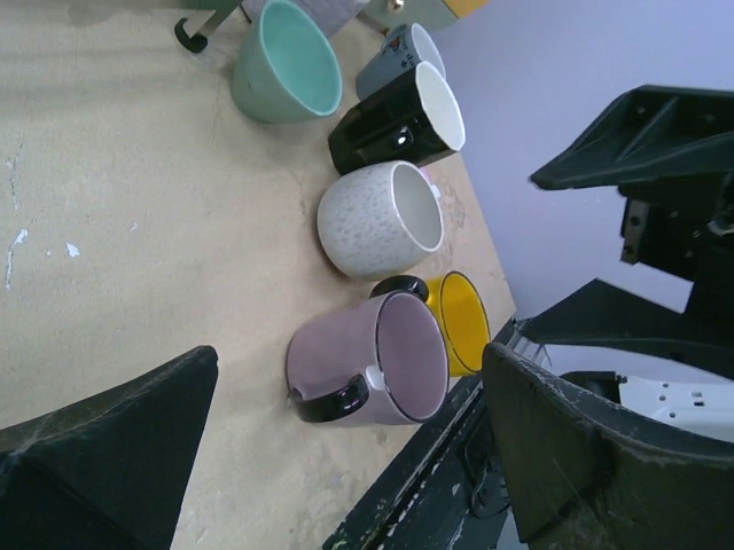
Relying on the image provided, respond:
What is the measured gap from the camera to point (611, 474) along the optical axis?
7.0 centimetres

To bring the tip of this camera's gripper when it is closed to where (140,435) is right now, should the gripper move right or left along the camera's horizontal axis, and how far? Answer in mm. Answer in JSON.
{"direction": "left", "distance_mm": 44}

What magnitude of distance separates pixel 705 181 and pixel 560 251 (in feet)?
1.77

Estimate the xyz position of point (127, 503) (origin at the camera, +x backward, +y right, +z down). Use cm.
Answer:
(-9.3, -5.2, 4.8)

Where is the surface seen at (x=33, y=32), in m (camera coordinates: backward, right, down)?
(-0.240, -0.184, -0.134)

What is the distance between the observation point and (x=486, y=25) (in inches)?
28.05

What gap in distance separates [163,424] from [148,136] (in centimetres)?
23.0

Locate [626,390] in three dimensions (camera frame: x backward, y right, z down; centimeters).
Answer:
(-45.6, 26.2, 11.5)

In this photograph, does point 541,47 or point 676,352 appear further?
point 541,47

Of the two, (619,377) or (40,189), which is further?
(619,377)

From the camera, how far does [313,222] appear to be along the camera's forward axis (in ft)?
1.27

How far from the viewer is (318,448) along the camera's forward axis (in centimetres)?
32.4

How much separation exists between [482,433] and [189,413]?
0.45m

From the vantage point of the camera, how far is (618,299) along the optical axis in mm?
263

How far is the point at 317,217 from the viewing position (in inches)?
15.47

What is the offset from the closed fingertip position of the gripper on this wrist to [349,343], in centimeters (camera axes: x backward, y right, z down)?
(-13.2, -0.7, 1.5)

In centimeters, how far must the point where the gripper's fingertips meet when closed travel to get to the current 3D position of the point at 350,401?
11.3

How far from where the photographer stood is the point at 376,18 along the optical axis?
0.56m

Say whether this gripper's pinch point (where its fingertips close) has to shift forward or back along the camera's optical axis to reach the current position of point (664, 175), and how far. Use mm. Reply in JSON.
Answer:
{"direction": "forward", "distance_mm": 43}

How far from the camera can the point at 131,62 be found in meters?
0.28

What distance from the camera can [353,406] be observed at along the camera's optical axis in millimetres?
253

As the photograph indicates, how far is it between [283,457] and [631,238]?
0.26 m

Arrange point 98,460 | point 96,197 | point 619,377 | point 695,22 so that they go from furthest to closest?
point 695,22
point 619,377
point 96,197
point 98,460

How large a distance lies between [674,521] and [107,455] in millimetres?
95

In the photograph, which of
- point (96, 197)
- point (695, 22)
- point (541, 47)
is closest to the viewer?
point (96, 197)

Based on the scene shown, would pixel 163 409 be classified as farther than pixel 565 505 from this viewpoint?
Yes

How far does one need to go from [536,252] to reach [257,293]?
568 mm
